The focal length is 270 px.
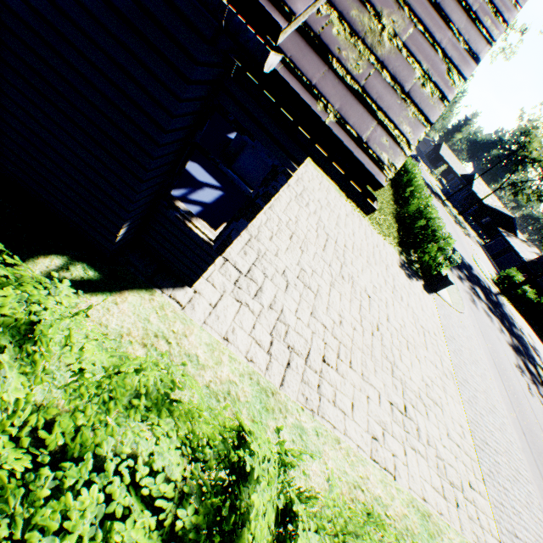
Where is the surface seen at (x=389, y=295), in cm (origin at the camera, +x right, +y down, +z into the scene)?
(423, 86, 970)

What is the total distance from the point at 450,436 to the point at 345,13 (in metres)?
9.07

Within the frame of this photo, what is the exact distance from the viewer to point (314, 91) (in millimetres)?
2105

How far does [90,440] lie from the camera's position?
1.49 meters

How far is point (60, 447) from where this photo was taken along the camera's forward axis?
2588 millimetres

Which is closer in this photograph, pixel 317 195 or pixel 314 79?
pixel 314 79

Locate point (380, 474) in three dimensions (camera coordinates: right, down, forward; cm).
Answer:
(197, 368, 492)

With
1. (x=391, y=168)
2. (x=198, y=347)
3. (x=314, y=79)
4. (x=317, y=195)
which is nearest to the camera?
(x=314, y=79)

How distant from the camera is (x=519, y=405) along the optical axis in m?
12.3

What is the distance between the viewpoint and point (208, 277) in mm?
4867

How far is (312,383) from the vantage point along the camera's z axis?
5.08 metres

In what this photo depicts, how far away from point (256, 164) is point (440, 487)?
847 centimetres

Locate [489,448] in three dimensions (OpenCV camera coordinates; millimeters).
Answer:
(6532, 5289, 8117)

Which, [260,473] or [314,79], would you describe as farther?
[314,79]

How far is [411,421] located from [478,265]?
31.0 metres

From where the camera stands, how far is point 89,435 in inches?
58.9

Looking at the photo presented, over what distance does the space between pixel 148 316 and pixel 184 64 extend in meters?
2.99

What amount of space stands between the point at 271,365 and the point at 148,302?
2.25 meters

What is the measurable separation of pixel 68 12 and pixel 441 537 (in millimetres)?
9019

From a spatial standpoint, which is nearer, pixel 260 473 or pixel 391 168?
pixel 260 473

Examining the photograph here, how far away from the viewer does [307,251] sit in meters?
7.66

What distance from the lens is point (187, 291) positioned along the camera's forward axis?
175 inches

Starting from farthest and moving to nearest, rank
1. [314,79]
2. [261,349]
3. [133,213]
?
[261,349] → [133,213] → [314,79]
